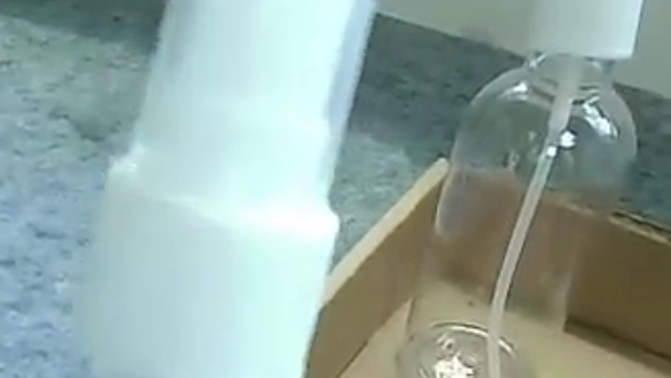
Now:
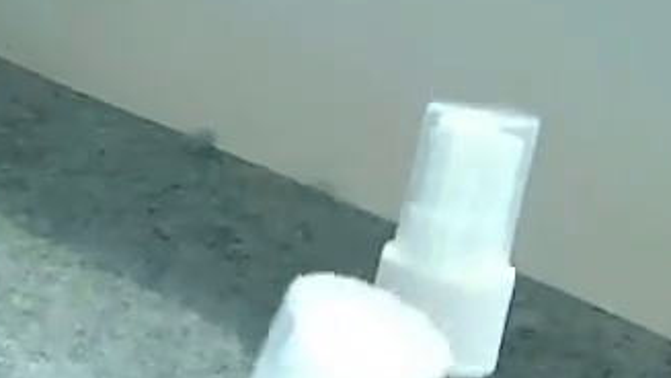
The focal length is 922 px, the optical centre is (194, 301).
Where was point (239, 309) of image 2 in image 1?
[406, 132]
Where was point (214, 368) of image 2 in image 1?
[387, 174]
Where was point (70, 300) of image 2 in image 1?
hidden
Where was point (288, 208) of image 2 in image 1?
[445, 55]
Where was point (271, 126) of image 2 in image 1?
out of view
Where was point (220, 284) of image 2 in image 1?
[388, 114]
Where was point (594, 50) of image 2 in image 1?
out of view
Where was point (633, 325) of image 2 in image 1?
out of view
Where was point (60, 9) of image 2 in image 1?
out of view
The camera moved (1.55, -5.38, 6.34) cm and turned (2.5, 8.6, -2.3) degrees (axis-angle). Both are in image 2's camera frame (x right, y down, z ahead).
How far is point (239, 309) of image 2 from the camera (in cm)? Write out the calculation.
Match in image 1: (406, 132)
Lens distortion: small
Corrected for the turn = (406, 132) rotated by (-2.5, -8.6, 2.3) degrees = (269, 182)
Parallax in y = 182 - 309 = -127 px
Pixels from centre = 182 - 301 = -119 px
Depth = (focal length * move down - pixels from centre * move ahead) / parallax = (922 * (-5.38) - (-119) * 6.34) / (-127) = (-4960.36 - (-754.46)) / (-127) = -4205.9 / (-127) = 33.1 cm
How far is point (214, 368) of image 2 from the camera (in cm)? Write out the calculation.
Match in image 1: (387, 174)
Lens distortion: small
Corrected for the turn = (387, 174) rotated by (-2.5, -8.6, 2.3) degrees = (249, 222)
Parallax in y = 222 - 368 = -146 px
Pixels from centre = 222 - 301 = -79 px
Depth = (focal length * move down - pixels from centre * move ahead) / parallax = (922 * (-5.38) - (-79) * 6.34) / (-146) = (-4960.36 - (-500.86)) / (-146) = -4459.5 / (-146) = 30.5 cm
